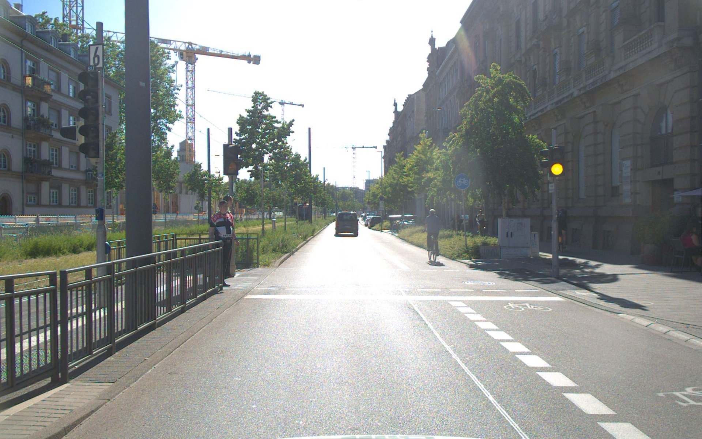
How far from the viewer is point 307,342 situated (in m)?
7.15

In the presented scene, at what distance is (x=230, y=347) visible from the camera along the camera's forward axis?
692 centimetres

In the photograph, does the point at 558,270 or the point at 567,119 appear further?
the point at 567,119

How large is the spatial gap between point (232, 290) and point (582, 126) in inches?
773

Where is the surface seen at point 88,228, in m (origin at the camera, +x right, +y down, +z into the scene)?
(-14.69, 0.68, 32.33)

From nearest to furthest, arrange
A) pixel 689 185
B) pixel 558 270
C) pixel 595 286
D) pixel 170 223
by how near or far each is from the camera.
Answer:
pixel 595 286 < pixel 558 270 < pixel 689 185 < pixel 170 223

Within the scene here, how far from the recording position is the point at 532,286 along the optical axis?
42.7 ft

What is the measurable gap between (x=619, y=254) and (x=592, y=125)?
6255mm

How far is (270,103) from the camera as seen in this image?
958 inches

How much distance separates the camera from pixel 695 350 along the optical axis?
6.92 m

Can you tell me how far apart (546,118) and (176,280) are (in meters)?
25.9

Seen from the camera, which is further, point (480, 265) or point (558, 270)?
point (480, 265)

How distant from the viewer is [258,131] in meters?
23.7

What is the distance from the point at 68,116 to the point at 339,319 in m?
52.7

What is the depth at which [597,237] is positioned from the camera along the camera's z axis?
24547 mm

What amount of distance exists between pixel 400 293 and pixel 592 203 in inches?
632

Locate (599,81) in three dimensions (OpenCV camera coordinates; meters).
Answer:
(9.36, -4.92, 22.72)

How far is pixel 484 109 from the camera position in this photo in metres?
23.4

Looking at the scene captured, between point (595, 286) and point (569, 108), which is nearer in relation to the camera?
point (595, 286)

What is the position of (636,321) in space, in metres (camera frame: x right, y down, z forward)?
(4.14, 1.49, 8.75)

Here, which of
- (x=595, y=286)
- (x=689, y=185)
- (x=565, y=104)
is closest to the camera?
(x=595, y=286)

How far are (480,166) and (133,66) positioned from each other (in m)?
17.3

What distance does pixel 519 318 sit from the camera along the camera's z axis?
889cm
